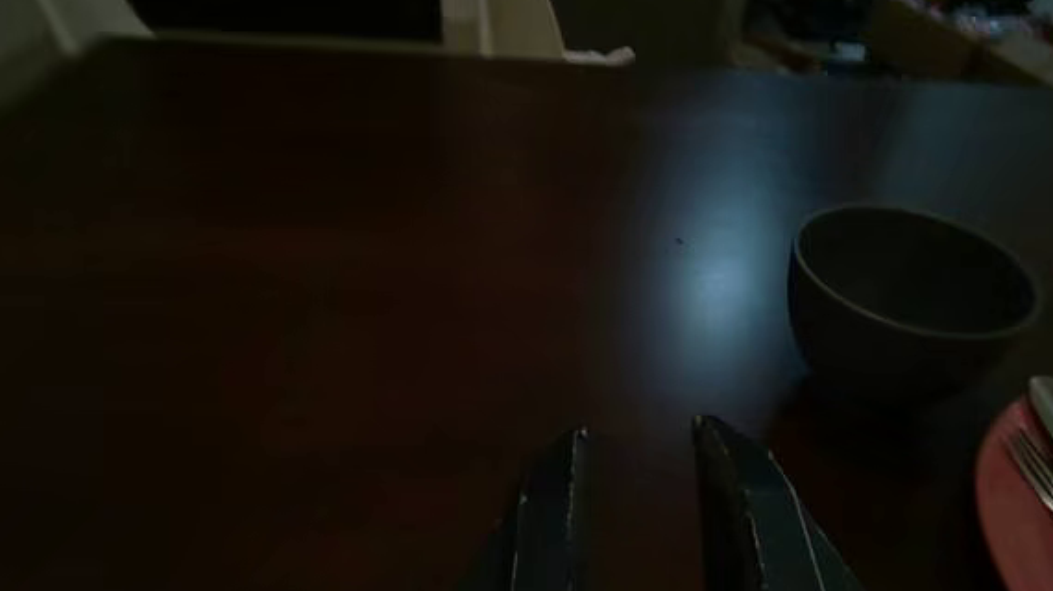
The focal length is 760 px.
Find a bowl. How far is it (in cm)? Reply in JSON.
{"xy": [906, 301], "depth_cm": 34.4}
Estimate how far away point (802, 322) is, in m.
0.31
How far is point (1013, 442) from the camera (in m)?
0.29
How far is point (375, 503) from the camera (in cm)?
26.9
